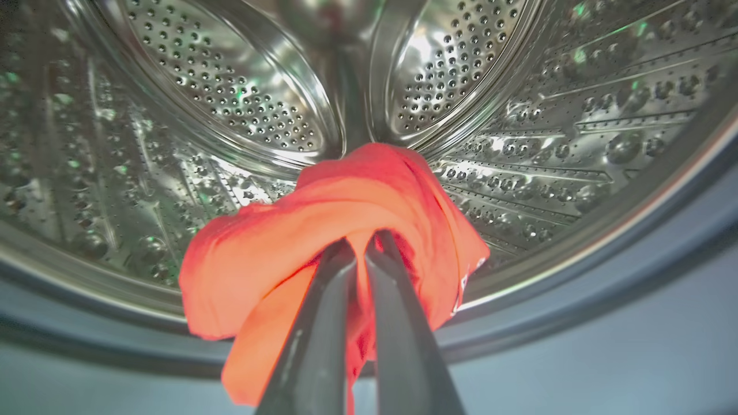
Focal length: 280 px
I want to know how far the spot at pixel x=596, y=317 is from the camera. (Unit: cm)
~15.6 cm

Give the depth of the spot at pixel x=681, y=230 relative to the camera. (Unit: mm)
~133 mm

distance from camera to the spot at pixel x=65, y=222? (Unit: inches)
~5.9 in

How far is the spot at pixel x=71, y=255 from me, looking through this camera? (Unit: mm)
~142 mm

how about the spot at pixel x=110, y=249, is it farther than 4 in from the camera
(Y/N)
Y

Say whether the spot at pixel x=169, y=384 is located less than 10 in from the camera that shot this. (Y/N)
Y

